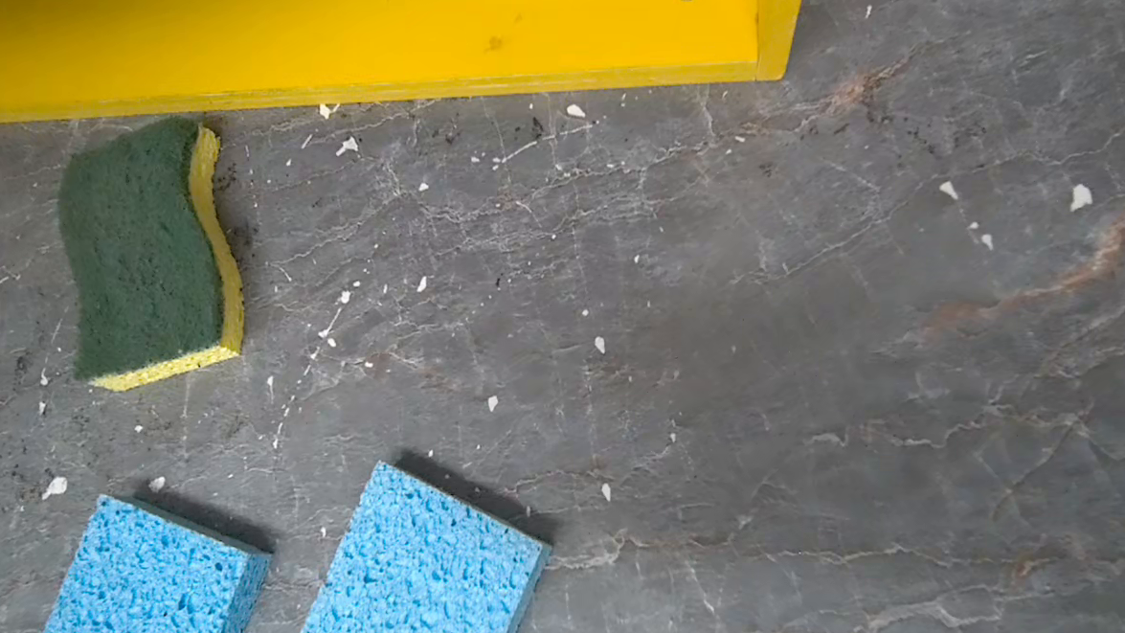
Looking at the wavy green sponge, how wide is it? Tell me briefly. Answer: A gripper closing on the wavy green sponge needs an opening of about 7.3 cm.
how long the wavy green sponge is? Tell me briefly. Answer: The estimate for the length of the wavy green sponge is 11.2 cm.
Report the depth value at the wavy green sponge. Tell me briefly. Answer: The distance between the lens and the wavy green sponge is 28.6 cm.
